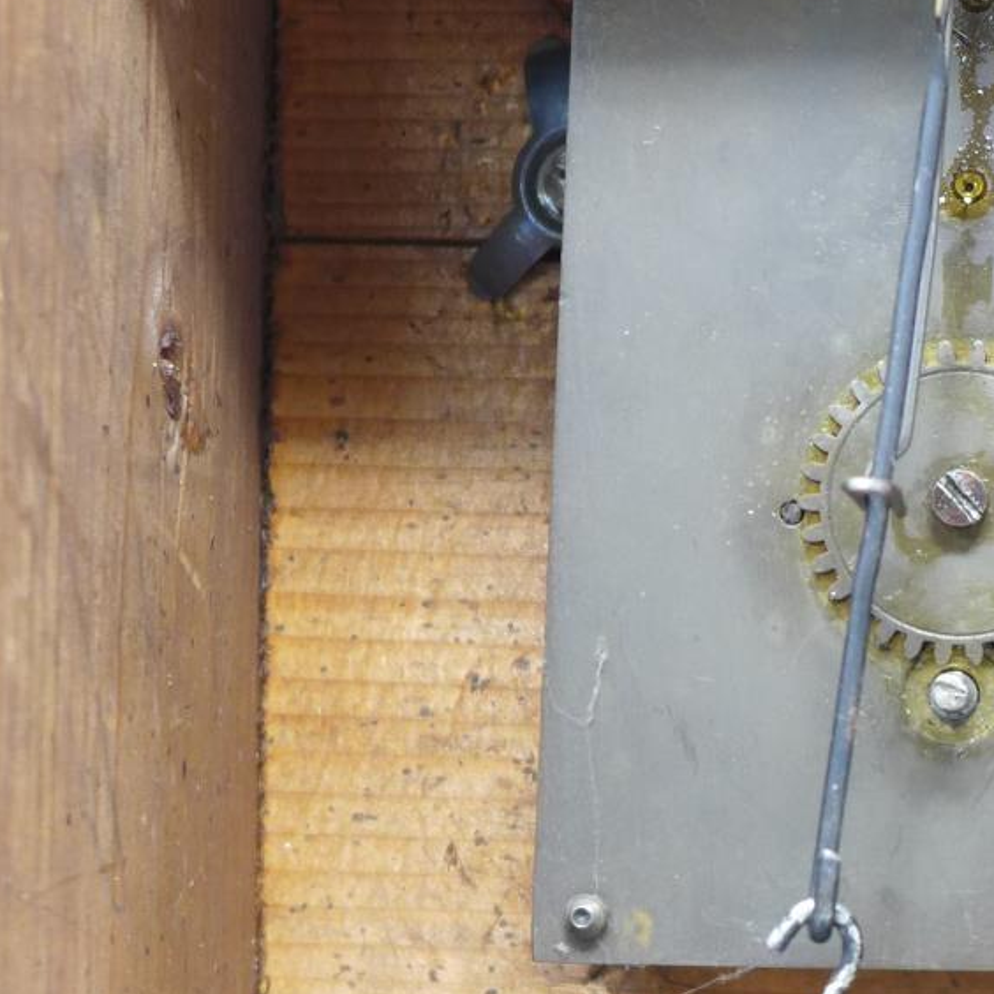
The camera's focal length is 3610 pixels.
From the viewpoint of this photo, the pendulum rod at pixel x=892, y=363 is 42.2cm away.
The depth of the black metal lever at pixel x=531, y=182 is 47.5cm.
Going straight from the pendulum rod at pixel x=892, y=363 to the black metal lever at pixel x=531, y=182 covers 7.9cm.
